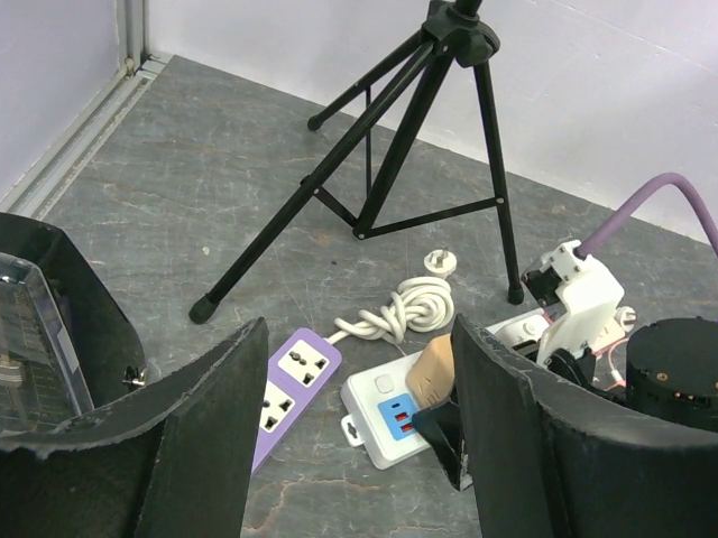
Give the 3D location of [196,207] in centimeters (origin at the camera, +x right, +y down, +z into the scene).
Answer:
(-17.3, -6.5, 52.3)

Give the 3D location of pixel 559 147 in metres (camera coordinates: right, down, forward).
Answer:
(0.315, -0.191, 0.756)

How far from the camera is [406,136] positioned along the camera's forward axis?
449 millimetres

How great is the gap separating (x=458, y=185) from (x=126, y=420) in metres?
0.665

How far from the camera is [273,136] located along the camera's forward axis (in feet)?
2.089

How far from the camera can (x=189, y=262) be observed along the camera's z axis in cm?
47.6

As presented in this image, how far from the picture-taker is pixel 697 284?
2.421ft

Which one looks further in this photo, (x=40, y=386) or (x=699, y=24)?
(x=699, y=24)

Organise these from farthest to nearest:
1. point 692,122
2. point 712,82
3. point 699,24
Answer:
point 692,122, point 712,82, point 699,24

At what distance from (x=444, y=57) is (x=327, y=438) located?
32.6 centimetres

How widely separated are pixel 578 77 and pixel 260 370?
0.701m

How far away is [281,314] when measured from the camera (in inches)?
18.60

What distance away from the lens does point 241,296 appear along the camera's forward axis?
18.56 inches

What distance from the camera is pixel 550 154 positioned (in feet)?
2.513

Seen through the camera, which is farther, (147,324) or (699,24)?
(699,24)

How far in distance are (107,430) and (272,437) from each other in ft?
1.034

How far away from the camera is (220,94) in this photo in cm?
65.9
